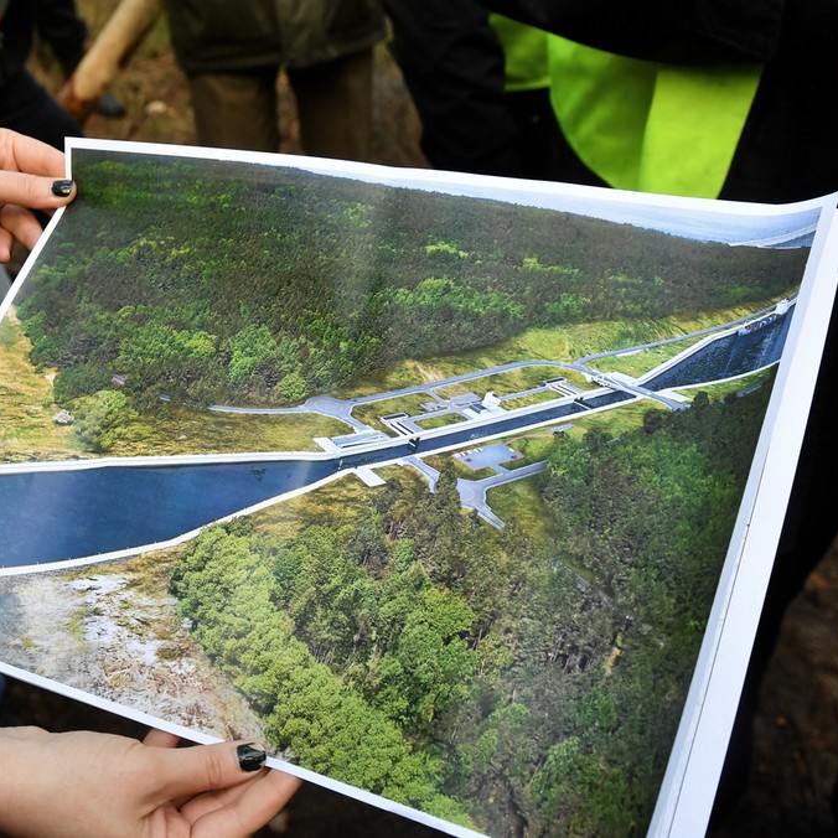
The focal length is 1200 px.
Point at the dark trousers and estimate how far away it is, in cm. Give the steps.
Location: (315, 96)
Endpoints: (195, 110), (373, 104)
Apparent span = √((373 - 195)² + (110 - 104)²) = 178 px
Physical span ≈ 30.1 cm
Depth = focal length · physical span / apparent span = 1200 · 30.1 / 178 = 202.9 cm
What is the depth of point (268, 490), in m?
0.757
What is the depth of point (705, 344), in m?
0.758
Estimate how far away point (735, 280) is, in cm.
77.4
